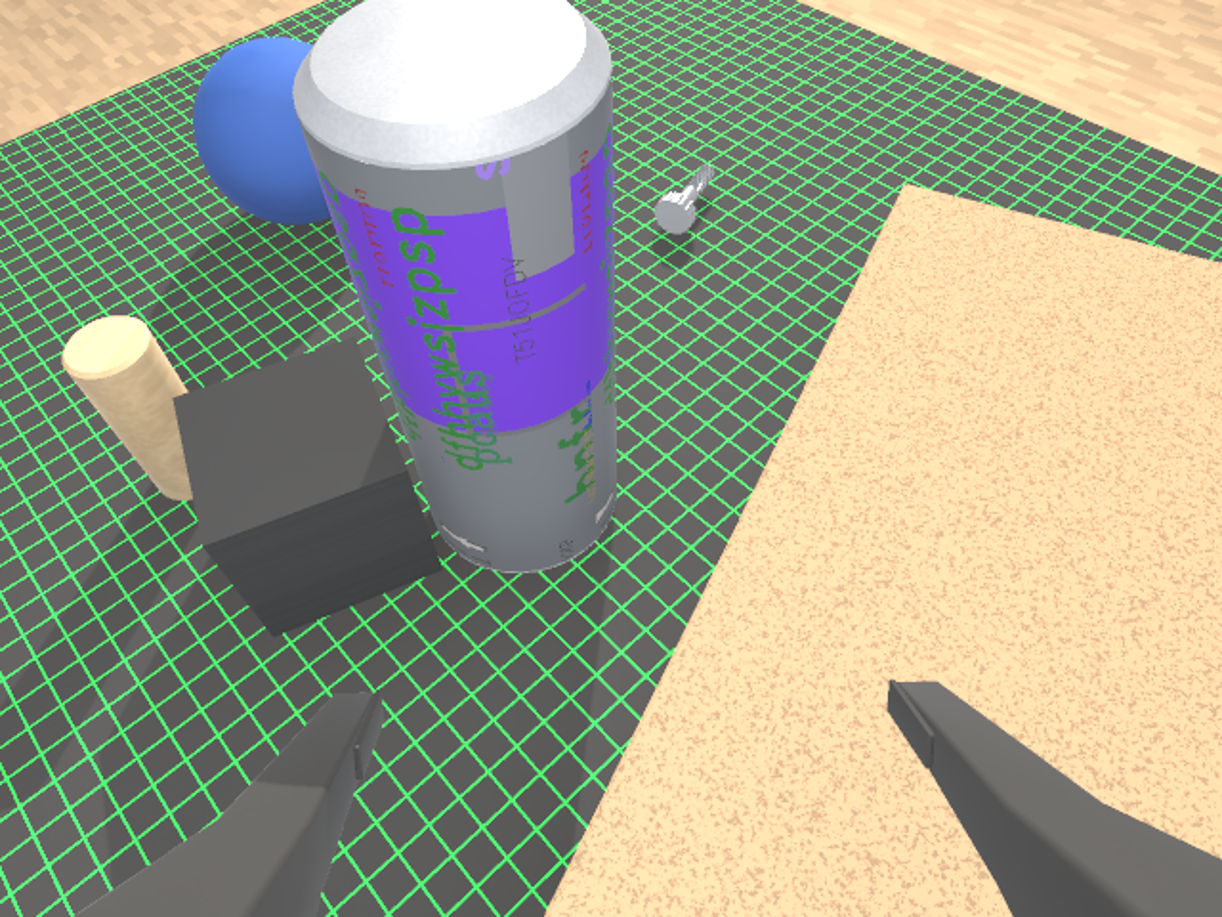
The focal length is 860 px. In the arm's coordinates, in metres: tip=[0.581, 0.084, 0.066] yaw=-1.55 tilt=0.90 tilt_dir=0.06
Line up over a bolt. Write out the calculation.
Bolt: at (678, 207)
Spot straight below the gripper: (633, 742)
Error right in the picture ≈ 0.027 m
Error up in the picture ≈ 0.196 m
Picture right, in the arm's axes = (cos(yaw), sin(yaw)) = (cos(-1.55), sin(-1.55)) = (0.021, -1.000)
Picture up, in the arm's axes = (-sin(yaw), cos(yaw)) = (1.000, 0.021)
Move = error right × picture right + error up × picture up = 0.027 × (0.021, -1.000) + 0.196 × (1.000, 0.021) = (0.197, -0.023) m
Target = tip + move = (0.581, 0.084) + (0.197, -0.023) = (0.778, 0.061) m
Length of the move = √(0.197² + (-0.023)²) = 0.198 m
Lined up before the move (within 0.02 m)? 0.198 ≥ 0.02, so no
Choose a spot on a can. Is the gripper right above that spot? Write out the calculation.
Can: at (482, 255)
Spot straight below the gripper: (633, 742)
Error right in the picture ≈ -0.023 m
Error up in the picture ≈ 0.058 m
Picture right, in the arm's axes = (cos(yaw), sin(yaw)) = (cos(-1.55), sin(-1.55)) = (0.021, -1.000)
Picture up, in the arm's axes = (-sin(yaw), cos(yaw)) = (1.000, 0.021)
Move = error right × picture right + error up × picture up = -0.023 × (0.021, -1.000) + 0.058 × (1.000, 0.021) = (0.058, 0.024) m
Target = tip + move = (0.581, 0.084) + (0.058, 0.024) = (0.639, 0.108) m
Length of the move = √(0.058² + 0.024²) = 0.063 m
Lined up (within 0.02 m)? 0.063 ≥ 0.02, so no
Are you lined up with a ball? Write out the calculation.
Ball: at (258, 132)
Spot straight below the gripper: (633, 742)
Error right in the picture ≈ -0.110 m
Error up in the picture ≈ 0.199 m
Picture right, in the arm's axes = (cos(yaw), sin(yaw)) = (cos(-1.55), sin(-1.55)) = (0.021, -1.000)
Picture up, in the arm's axes = (-sin(yaw), cos(yaw)) = (1.000, 0.021)
Move = error right × picture right + error up × picture up = -0.110 × (0.021, -1.000) + 0.199 × (1.000, 0.021) = (0.197, 0.114) m
Target = tip + move = (0.581, 0.084) + (0.197, 0.114) = (0.778, 0.198) m
Length of the move = √(0.197² + 0.114²) = 0.228 m
Lined up (within 0.02 m)? 0.228 ≥ 0.02, so no
